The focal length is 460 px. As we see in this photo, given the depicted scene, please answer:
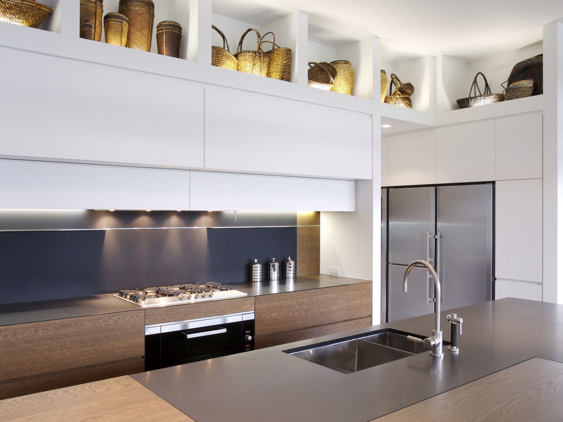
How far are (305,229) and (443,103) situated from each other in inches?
73.4

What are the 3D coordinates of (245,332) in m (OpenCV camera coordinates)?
(-0.25, 0.82, 3.13)

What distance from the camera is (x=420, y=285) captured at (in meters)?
4.72

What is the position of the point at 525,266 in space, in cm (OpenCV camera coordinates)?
(201, 46, 402)

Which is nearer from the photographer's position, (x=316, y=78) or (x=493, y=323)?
(x=493, y=323)

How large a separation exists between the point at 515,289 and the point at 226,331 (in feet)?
8.37

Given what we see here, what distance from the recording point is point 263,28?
12.6 feet

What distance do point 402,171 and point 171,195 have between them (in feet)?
9.40

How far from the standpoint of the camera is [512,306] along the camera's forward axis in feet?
10.5

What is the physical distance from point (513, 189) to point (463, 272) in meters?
0.86

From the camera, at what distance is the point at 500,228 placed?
166 inches

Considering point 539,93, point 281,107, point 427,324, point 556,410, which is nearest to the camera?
point 556,410

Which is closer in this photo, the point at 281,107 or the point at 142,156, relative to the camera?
the point at 142,156

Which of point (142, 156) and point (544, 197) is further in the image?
point (544, 197)

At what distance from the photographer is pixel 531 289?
3.99m

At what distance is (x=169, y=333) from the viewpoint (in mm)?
2744

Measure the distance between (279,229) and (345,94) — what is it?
50.8 inches

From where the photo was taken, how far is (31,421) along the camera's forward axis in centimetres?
121

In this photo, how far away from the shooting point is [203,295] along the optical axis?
3068 mm

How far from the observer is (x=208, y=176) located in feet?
10.4

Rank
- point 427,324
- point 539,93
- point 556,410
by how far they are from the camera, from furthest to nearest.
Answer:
point 539,93 > point 427,324 > point 556,410

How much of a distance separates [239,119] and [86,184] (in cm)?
112

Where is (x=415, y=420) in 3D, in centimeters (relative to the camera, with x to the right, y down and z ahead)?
(38, 60, 136)
